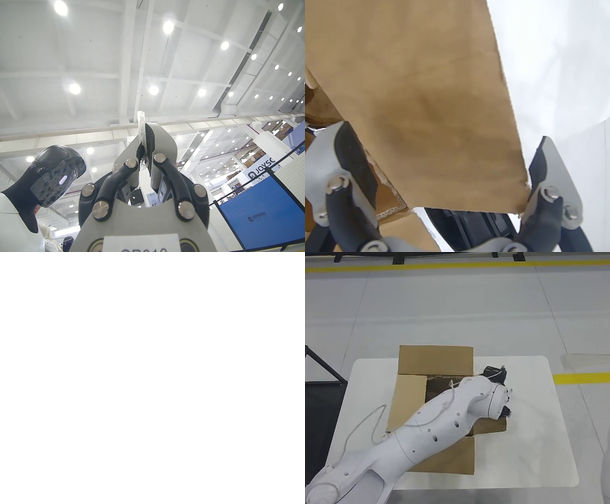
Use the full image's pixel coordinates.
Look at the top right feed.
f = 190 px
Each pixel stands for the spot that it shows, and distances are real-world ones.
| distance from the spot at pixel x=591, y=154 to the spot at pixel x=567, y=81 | 126.7 cm. |
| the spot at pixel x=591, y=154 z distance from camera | 136.1 cm. |
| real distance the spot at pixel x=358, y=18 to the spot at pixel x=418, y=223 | 18.5 cm. |
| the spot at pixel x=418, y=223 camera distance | 19.3 cm. |
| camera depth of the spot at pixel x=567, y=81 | 36.1 cm. |
